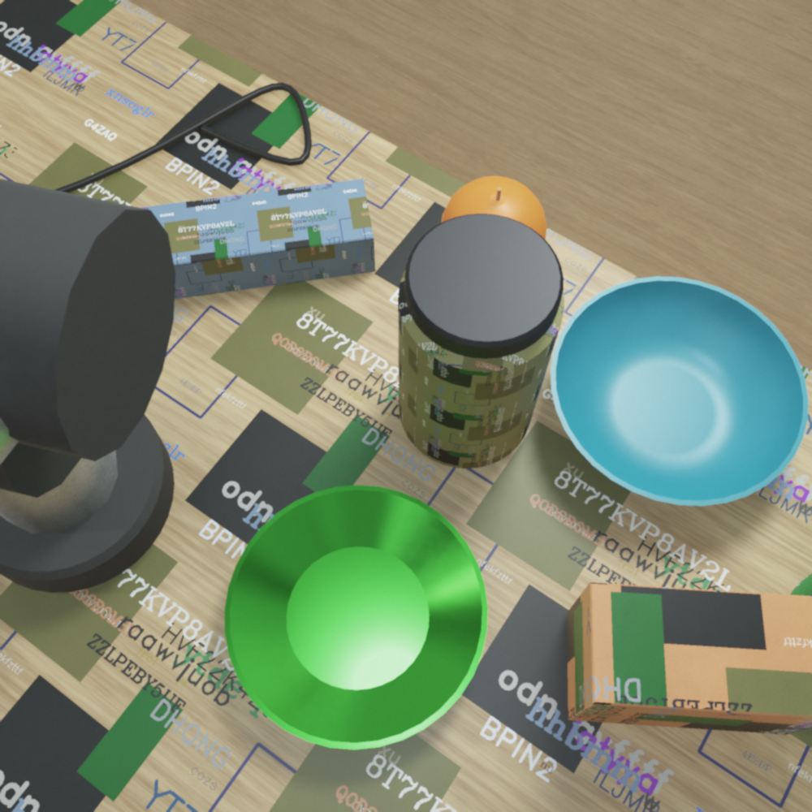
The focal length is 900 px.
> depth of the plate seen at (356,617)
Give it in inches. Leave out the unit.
20.1
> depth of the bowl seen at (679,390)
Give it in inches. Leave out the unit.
22.5
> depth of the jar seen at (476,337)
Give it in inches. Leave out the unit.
16.4
